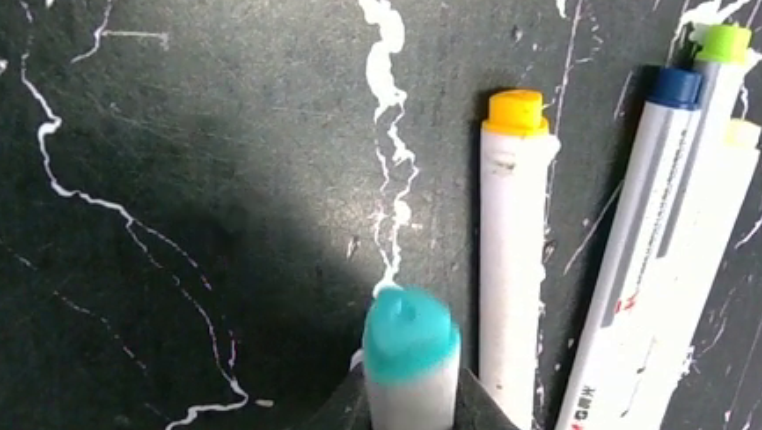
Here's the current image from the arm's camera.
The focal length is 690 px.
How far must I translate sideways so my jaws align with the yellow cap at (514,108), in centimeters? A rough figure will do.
2 centimeters right
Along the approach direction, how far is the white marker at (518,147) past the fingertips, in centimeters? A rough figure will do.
2 centimeters
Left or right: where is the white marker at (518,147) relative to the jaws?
Right
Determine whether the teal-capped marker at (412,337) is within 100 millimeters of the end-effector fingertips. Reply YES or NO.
YES
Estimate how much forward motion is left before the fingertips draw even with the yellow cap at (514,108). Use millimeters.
27 millimeters
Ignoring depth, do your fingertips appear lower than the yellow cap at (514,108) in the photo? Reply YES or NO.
YES
